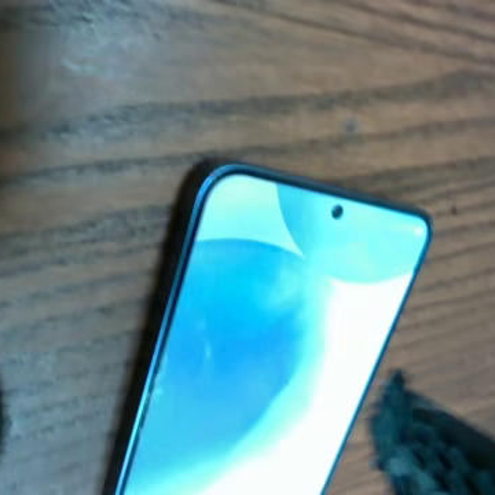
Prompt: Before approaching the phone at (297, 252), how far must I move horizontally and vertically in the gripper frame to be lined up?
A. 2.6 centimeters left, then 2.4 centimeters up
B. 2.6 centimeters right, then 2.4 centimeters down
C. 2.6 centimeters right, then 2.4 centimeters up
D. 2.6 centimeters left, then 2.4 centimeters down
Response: C

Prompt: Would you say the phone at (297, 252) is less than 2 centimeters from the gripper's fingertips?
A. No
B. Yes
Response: A

